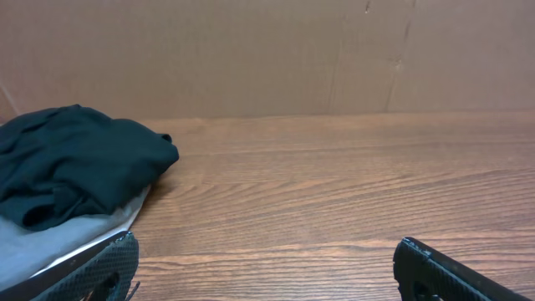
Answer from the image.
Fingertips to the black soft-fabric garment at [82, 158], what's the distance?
26.2 centimeters.
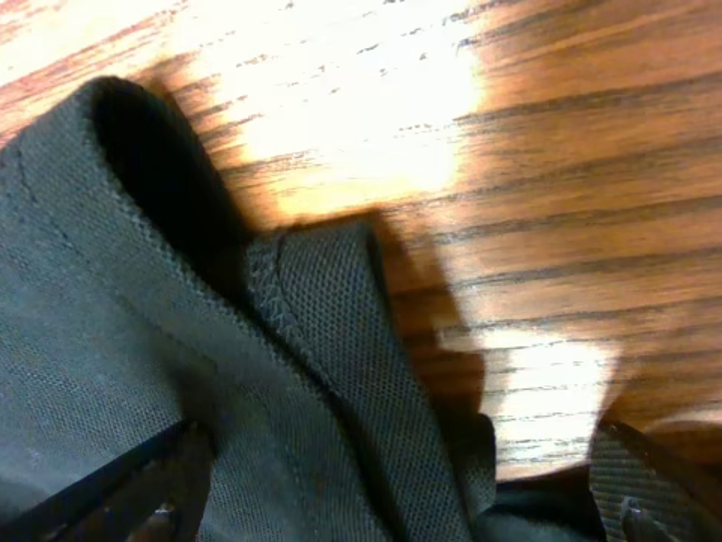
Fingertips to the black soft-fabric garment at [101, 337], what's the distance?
5.8 centimeters.
